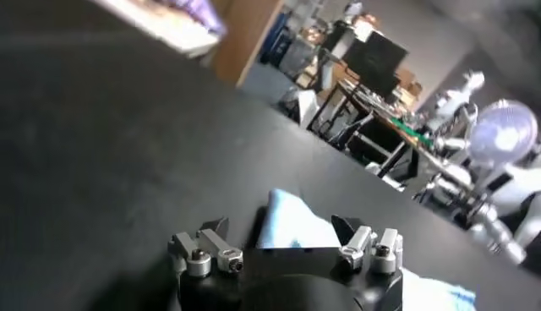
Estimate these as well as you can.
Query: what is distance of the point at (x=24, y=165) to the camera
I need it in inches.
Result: 6.9 in
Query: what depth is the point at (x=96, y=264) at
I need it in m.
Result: 0.155 m
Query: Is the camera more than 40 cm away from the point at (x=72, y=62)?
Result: no
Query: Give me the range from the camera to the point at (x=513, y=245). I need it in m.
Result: 1.535 m
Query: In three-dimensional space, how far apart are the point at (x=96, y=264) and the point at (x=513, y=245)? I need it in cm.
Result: 204.9 cm
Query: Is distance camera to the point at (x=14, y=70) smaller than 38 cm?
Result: yes
